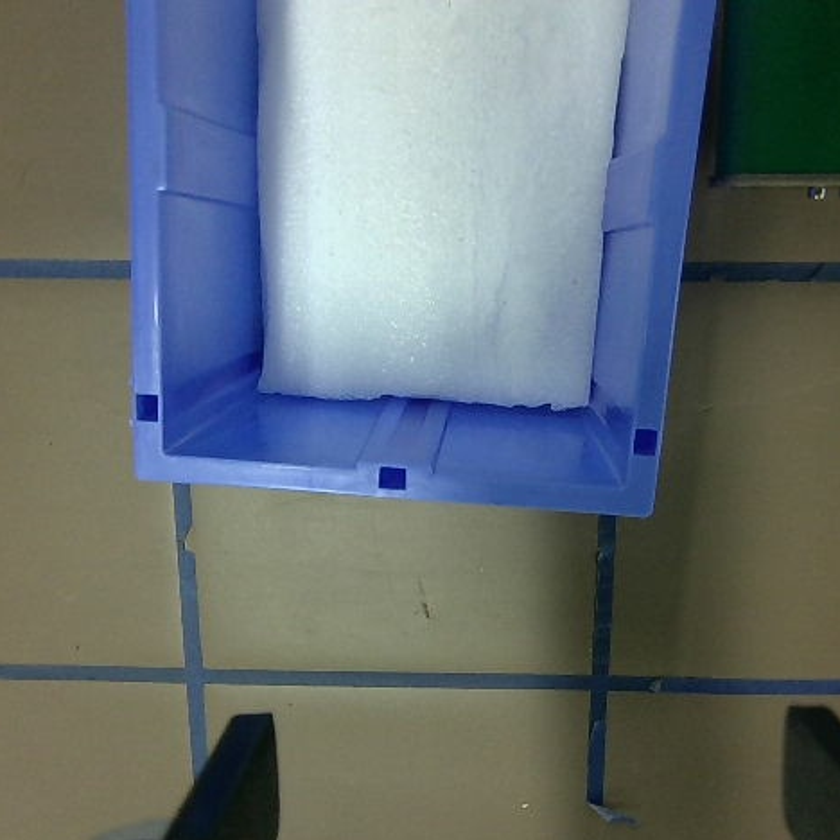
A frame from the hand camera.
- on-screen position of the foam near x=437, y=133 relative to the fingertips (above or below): above
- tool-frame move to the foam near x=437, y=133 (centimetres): 2.4 to the left / 16.9 up / 24.3 forward
